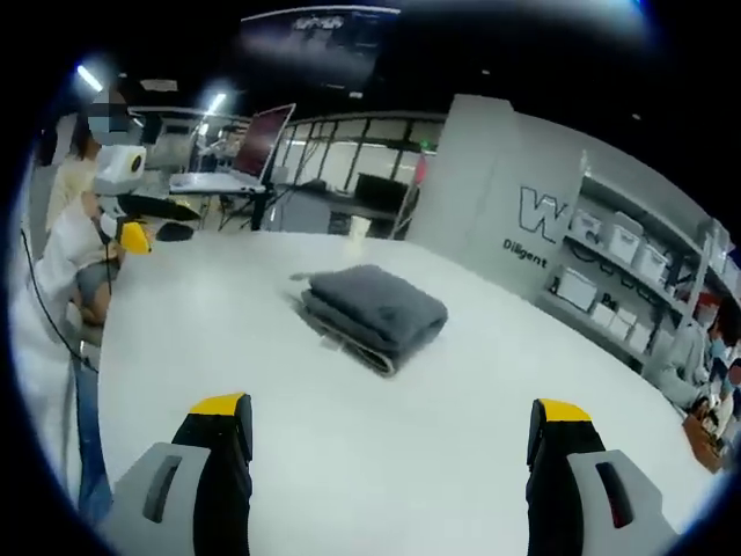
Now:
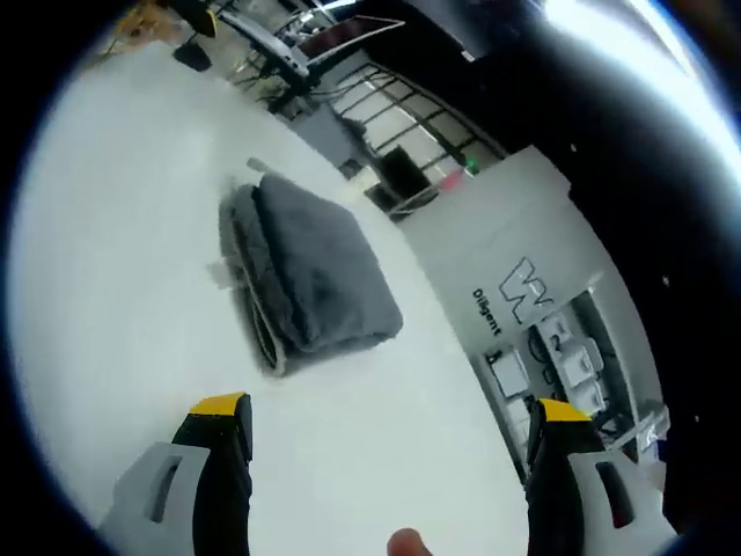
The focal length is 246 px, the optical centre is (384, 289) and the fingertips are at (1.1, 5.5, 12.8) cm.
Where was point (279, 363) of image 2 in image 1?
[389, 366]
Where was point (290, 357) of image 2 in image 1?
[392, 359]
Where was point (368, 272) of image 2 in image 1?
[405, 290]
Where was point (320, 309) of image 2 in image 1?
[393, 325]
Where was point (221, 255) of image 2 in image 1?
[321, 335]
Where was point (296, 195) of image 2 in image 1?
[338, 277]
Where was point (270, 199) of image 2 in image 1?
[325, 290]
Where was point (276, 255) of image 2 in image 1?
[352, 315]
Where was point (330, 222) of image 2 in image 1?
[366, 278]
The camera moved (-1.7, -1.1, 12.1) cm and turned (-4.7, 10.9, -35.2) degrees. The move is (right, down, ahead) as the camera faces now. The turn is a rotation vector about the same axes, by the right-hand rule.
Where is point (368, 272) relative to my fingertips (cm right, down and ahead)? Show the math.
Match in image 1: (405, 290)
Lens distortion: small
Without the rotation = (405, 290) rotated by (4.7, -10.9, 35.2) degrees = (363, 269)
Parallax in x = 363 − 368 = -5 px, too small to triangulate
Estimated depth ≈ 25.2 cm
Right of the camera = (x − centre x) × depth / focal length = (368 − 384) × 25.2 / 246 = -1.6 cm
Down from the camera = (y − centre y) × depth / focal length = (272 − 289) × 25.2 / 246 = -1.7 cm
From the fingertips = (right, down, depth) − fingertips = (-1.6, -1.7, 25.2) − (1.1, 5.5, 12.8) = (-2.7, -7.2, 12.4) cm
Between the fingers? no
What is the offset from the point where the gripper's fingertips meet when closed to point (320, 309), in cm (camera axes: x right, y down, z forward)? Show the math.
Match in image 1: (393, 325)
Lens distortion: small
Without the rotation = (393, 325) rotated by (4.7, -10.9, 35.2) degrees = (332, 291)
Parallax in y = 291 − 309 = -18 px
Pixels from centre = 291 − 289 = 2 px
Depth = (focal length × move down − pixels from centre × move ahead) / parallax = (246 × (-1.1) − 2 × 12.1) / (-18) = (-270.6 − 24.2) / (-18) = -294.8 / (-18) = 16.4 cm
Right of the camera = (x − centre x) × depth / focal length = (320 − 384) × 16.4 / 246 = -4.3 cm
Down from the camera = (y − centre y) × depth / focal length = (309 − 289) × 16.4 / 246 = 1.3 cm
From the fingertips = (right, down, depth) − fingertips = (-4.3, 1.3, 16.4) − (1.1, 5.5, 12.8) = (-5.4, -4.2, 3.6) cm
Between the fingers? no
